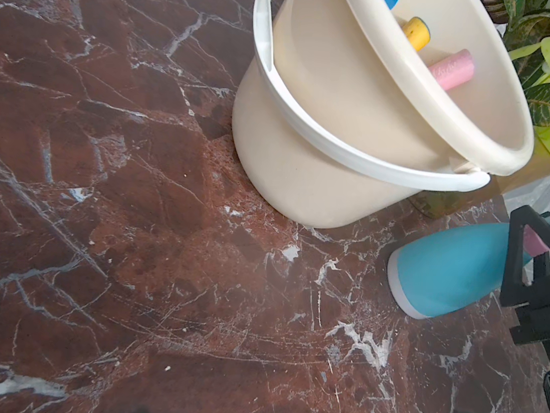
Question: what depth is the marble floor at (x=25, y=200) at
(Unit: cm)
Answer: around 21.8 cm

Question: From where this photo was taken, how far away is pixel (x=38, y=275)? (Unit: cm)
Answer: around 20.5 cm

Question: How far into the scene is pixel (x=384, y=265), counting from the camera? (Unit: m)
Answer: around 0.387 m

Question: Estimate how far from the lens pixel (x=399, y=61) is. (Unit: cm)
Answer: around 16.5 cm

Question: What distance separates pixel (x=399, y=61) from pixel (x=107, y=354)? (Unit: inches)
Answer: around 8.8 in

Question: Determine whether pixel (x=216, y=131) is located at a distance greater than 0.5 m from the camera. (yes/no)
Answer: no

